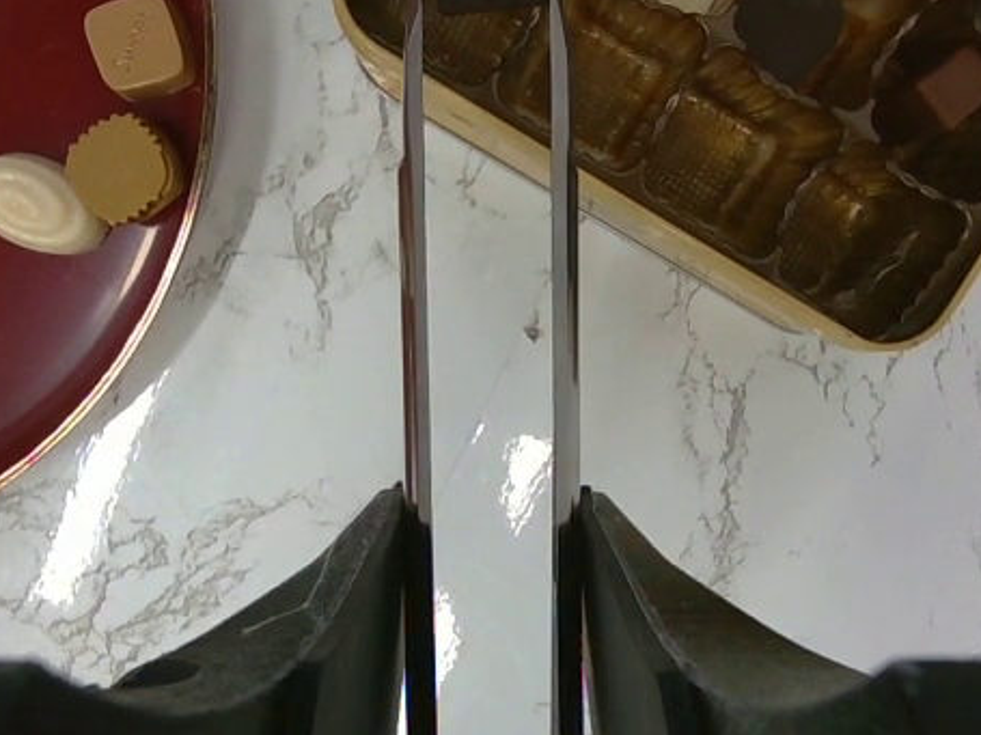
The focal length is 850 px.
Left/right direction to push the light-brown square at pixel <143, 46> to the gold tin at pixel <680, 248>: right.
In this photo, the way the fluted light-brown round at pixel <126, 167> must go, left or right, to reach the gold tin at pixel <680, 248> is right.
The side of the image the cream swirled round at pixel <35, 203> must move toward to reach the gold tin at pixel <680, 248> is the right.
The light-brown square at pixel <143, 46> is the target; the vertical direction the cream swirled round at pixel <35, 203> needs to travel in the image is up.
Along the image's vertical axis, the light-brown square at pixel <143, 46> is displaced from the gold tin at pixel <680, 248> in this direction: up.
